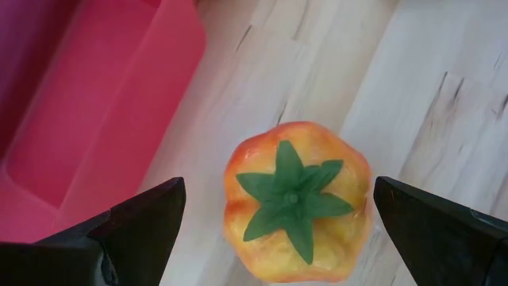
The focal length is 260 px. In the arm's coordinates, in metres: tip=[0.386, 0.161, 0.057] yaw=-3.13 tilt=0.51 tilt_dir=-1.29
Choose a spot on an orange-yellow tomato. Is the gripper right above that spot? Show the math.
Orange-yellow tomato: at (295, 202)
Going straight down, the gripper lands at: (280, 190)
Offset right in the picture ≈ 0.006 m
Offset up in the picture ≈ -0.005 m
Picture right, in the arm's axes = (cos(yaw), sin(yaw)) = (cos(-3.13), sin(-3.13)) = (-1.000, -0.012)
Picture up, in the arm's axes = (-sin(yaw), cos(yaw)) = (0.012, -1.000)
Move = offset right × picture right + offset up × picture up = 0.006 × (-1.000, -0.012) + (-0.005) × (0.012, -1.000) = (-0.006, 0.005) m
New position = tip + move = (0.386, 0.161) + (-0.006, 0.005) = (0.380, 0.166) m
Distance to move = √((-0.006)² + 0.005²) = 0.008 m
Lined up (within 0.02 m)? 0.008 < 0.02, so yes
